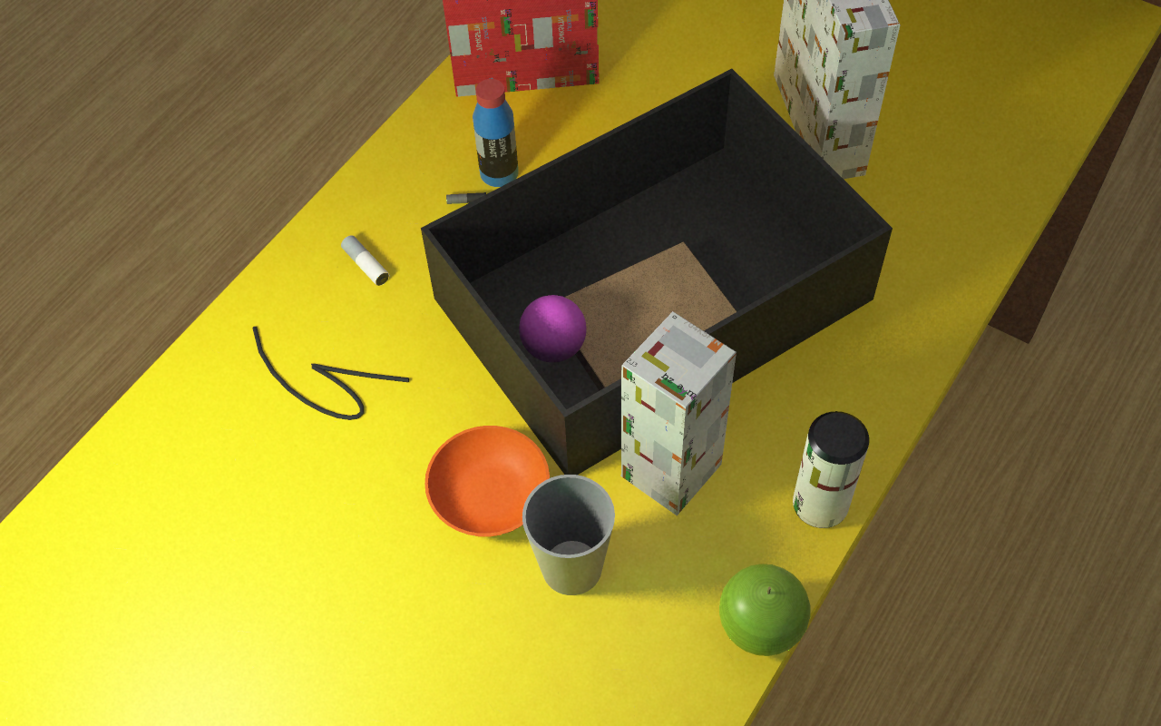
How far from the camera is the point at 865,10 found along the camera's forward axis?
135.0 cm

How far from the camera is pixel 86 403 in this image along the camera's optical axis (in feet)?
7.335

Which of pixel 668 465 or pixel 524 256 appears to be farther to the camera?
pixel 524 256

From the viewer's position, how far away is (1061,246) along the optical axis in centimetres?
204.9

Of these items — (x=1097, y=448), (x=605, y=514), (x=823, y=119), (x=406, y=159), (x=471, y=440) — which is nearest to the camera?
(x=605, y=514)

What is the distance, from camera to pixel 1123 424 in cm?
217.1

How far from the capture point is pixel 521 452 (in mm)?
1328

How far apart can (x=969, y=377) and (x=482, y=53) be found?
1066 millimetres

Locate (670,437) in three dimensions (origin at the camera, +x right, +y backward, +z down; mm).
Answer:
(79, -1197, 65)

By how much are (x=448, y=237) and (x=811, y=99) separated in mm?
425

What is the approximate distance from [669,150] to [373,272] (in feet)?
1.134

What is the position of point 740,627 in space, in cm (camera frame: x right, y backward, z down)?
(13.8, -118.6, 22.8)

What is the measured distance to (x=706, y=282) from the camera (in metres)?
1.420

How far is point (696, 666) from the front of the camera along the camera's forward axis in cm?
122.7

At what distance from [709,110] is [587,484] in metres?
0.482

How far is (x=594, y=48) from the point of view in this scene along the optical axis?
1564mm

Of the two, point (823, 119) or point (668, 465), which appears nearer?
point (668, 465)
